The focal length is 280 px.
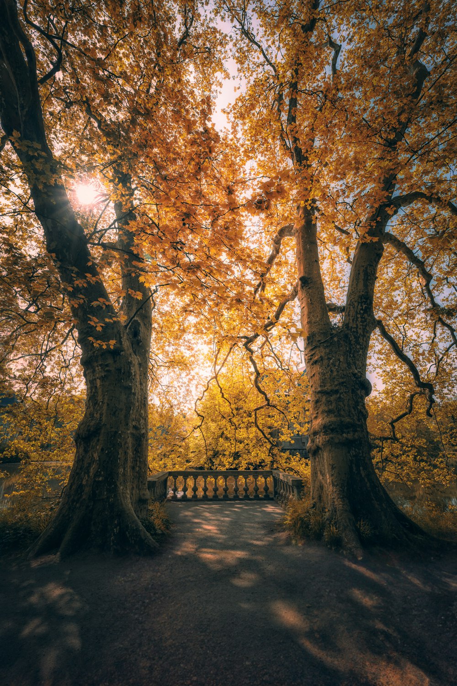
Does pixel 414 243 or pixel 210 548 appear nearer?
pixel 210 548

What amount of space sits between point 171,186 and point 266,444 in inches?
491

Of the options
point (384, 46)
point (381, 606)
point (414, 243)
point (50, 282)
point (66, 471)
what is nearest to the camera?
point (381, 606)

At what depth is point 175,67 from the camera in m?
5.98

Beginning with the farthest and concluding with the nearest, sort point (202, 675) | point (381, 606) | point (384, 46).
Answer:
point (384, 46) → point (381, 606) → point (202, 675)

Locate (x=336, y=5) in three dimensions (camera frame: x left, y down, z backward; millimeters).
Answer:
(-2412, -7548, -6227)

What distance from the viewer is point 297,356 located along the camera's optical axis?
328 inches

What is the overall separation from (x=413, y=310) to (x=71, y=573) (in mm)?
11512

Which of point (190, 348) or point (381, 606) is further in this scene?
point (190, 348)

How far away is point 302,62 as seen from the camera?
629cm

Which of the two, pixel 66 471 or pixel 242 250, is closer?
pixel 242 250

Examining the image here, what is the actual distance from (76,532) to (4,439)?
8.67m

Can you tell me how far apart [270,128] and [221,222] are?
5270mm

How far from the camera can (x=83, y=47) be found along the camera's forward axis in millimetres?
5125

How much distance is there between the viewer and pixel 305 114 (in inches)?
281

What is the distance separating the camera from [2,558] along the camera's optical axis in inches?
158

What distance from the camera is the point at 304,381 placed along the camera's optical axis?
569 inches

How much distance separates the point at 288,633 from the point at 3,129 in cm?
793

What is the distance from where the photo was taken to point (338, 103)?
6.00m

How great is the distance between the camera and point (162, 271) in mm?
4156

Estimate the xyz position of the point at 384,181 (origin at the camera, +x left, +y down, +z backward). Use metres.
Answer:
(-3.23, -3.36, -5.79)

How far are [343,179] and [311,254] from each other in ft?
6.09

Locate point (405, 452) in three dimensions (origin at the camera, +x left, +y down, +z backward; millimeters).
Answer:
(-9878, 6134, -15602)
